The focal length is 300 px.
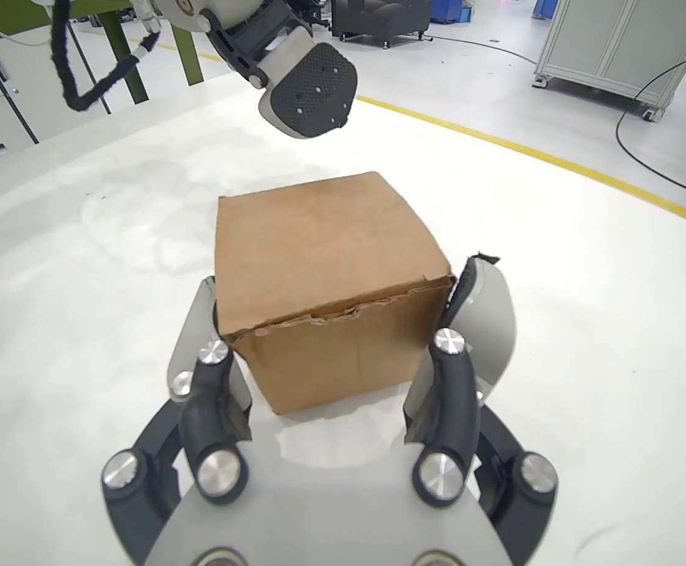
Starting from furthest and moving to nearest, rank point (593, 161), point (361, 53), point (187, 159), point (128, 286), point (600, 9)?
point (361, 53), point (600, 9), point (593, 161), point (187, 159), point (128, 286)

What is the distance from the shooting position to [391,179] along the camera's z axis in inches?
11.22

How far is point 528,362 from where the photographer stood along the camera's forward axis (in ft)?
0.57

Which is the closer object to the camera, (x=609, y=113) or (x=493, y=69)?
(x=609, y=113)

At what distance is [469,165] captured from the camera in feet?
0.98

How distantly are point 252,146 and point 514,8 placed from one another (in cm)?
666.3

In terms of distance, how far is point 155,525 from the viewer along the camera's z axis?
58 mm

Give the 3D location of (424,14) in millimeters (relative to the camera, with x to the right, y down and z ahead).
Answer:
(823, -2727, 2804)

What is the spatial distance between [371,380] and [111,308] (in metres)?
0.18

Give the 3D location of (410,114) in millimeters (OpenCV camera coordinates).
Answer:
(430, -1110, 1902)

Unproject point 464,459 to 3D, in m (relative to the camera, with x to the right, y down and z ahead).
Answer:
(0.025, 0.037, 0.062)

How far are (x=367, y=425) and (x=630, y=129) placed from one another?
2719 mm

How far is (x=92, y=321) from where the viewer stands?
193 millimetres

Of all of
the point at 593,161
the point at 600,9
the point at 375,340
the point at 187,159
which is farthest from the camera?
the point at 600,9

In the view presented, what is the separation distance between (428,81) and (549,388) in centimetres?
275.7

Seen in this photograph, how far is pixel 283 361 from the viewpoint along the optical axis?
106 millimetres

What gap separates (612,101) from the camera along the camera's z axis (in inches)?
81.81

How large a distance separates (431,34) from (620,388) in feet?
14.54

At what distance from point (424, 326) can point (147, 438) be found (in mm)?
93

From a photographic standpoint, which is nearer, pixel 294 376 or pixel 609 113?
pixel 294 376

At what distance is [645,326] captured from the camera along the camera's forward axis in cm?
18.5

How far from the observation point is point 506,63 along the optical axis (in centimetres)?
261.2

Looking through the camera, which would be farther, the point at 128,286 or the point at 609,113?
the point at 609,113
